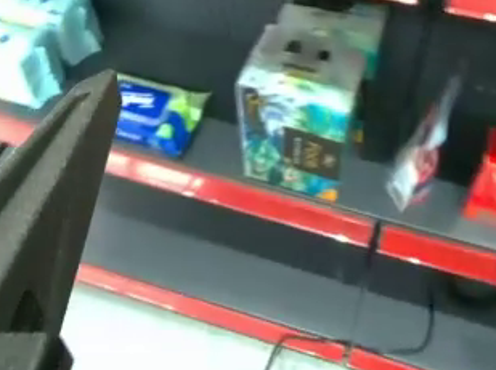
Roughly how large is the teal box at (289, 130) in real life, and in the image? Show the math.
True size ≈ 20.9 cm
Endpoints: (278, 185), (309, 33)
Size in the image = √((309 − 278)² + (185 − 33)²) = 155 px
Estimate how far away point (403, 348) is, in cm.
94.0
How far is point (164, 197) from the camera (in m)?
1.12
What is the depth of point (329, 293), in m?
0.99
